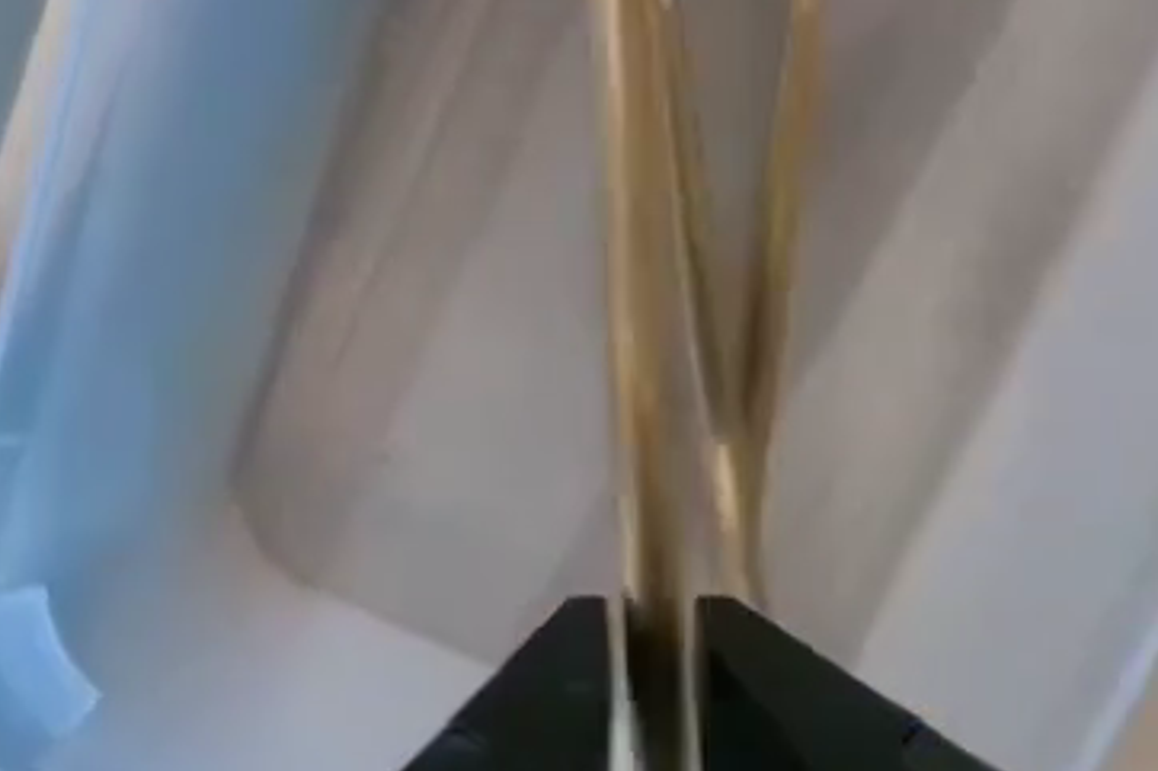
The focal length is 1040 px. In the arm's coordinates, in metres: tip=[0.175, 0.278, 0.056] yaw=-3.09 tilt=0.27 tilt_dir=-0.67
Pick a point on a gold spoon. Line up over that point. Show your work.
Gold spoon: pixel (641, 263)
Spot straight below the gripper: (700, 527)
Offset right in the image ≈ -0.009 m
Offset up in the image ≈ 0.041 m
Image right, in the arm's axes = (cos(yaw), sin(yaw)) = (cos(-3.09), sin(-3.09)) = (-0.999, -0.052)
Image up, in the arm's axes = (-sin(yaw), cos(yaw)) = (0.052, -0.999)
Move = offset right × image right + offset up × image up = -0.009 × (-0.999, -0.052) + 0.041 × (0.052, -0.999) = (0.011, -0.040) m
Target = tip + move = (0.175, 0.278) + (0.011, -0.040) = (0.186, 0.238) m
Length of the move = √(0.011² + (-0.040)²) = 0.041 m
Lined up already (within 0.02 m)? 0.041 ≥ 0.02, so no
